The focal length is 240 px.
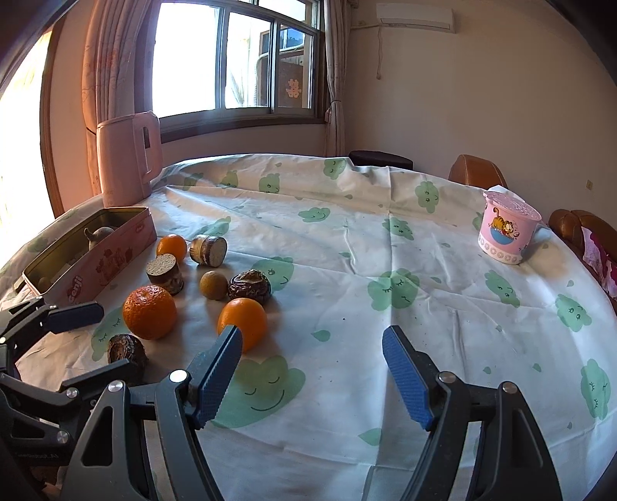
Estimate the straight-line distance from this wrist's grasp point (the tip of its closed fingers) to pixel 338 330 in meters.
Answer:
0.050

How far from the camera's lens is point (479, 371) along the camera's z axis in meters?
0.135

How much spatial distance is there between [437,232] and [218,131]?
145.0 centimetres

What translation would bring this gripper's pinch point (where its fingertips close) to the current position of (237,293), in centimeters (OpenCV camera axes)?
(-5.9, -1.4, 5.1)

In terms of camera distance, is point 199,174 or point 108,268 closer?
point 108,268

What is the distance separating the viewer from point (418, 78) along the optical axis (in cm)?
158.6

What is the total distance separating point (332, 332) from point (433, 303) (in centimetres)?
10.0

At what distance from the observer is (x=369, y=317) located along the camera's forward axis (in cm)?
18.2

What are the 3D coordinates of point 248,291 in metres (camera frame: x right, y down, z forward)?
(-0.049, 0.020, 0.180)

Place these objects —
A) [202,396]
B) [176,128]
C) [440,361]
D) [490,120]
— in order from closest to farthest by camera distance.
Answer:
[202,396] → [440,361] → [176,128] → [490,120]

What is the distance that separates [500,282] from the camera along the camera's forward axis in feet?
0.731

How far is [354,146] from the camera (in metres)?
2.316

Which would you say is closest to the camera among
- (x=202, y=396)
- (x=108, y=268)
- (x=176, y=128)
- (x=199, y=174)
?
(x=202, y=396)

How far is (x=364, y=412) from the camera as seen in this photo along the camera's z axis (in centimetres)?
11.9

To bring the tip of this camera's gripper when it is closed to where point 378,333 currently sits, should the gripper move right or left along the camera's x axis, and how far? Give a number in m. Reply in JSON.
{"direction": "right", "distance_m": 0.049}

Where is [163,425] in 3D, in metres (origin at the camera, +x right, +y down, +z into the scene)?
(-0.042, 0.046, 0.047)

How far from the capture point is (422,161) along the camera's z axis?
2.029 m

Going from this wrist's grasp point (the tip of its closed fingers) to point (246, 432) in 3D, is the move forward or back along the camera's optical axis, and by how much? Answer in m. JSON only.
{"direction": "back", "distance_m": 0.022}

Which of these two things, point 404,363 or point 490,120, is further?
point 490,120

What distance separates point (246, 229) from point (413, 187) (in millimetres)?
284

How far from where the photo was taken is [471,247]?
0.953 feet

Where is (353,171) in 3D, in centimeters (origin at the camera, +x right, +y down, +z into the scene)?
(7.5, -16.7, 39.2)

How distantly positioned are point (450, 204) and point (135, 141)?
649 millimetres

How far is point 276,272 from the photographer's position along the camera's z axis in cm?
22.9

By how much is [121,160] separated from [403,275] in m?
0.579

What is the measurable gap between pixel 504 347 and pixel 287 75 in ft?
7.528
